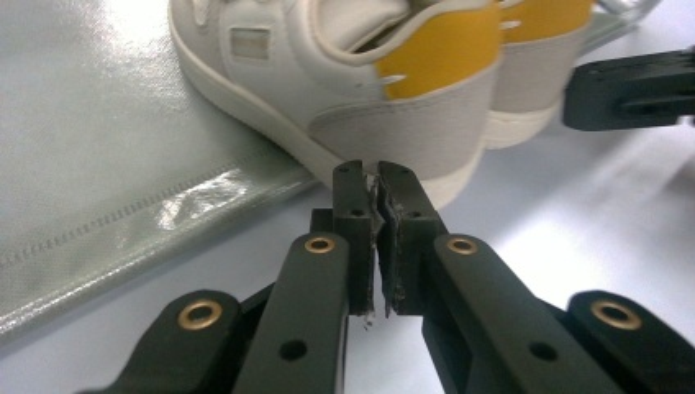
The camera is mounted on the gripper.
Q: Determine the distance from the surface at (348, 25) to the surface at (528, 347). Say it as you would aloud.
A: Ten centimetres
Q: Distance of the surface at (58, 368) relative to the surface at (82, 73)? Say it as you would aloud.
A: Twelve centimetres
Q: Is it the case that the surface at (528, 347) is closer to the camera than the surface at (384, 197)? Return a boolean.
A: True
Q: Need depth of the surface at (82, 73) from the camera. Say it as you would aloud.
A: Sixteen centimetres
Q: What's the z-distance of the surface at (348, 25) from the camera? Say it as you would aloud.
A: Eleven centimetres
